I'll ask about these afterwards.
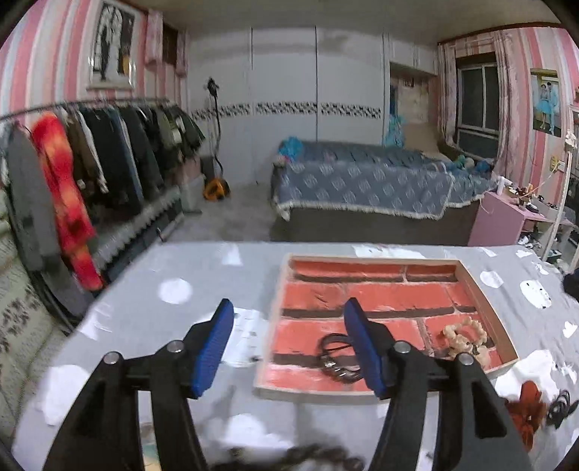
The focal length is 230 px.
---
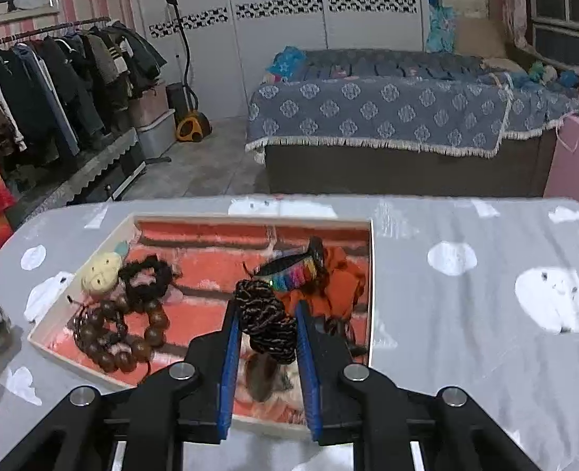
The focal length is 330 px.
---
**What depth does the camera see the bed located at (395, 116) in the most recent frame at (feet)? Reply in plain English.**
The z-distance from the camera to the bed located at (395, 116) in the most recent frame is 4.4 feet.

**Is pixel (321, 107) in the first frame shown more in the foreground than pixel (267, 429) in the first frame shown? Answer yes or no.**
No.

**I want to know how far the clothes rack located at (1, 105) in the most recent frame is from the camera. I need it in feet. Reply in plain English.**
Measured from the camera, the clothes rack located at (1, 105) in the most recent frame is 3.0 feet away.

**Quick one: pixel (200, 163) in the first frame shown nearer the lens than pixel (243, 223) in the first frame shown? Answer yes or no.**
No.

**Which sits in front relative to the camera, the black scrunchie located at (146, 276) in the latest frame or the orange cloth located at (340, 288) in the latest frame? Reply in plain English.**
Measured from the camera, the closer of the black scrunchie located at (146, 276) in the latest frame and the orange cloth located at (340, 288) in the latest frame is the orange cloth.

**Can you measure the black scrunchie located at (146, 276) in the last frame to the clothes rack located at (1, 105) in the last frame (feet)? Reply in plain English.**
The segment joining the black scrunchie located at (146, 276) in the last frame and the clothes rack located at (1, 105) in the last frame has a length of 4.6 feet.

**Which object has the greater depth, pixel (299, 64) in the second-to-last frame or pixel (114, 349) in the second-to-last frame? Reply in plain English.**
Between pixel (299, 64) in the second-to-last frame and pixel (114, 349) in the second-to-last frame, the one lying at greater depth is pixel (299, 64) in the second-to-last frame.

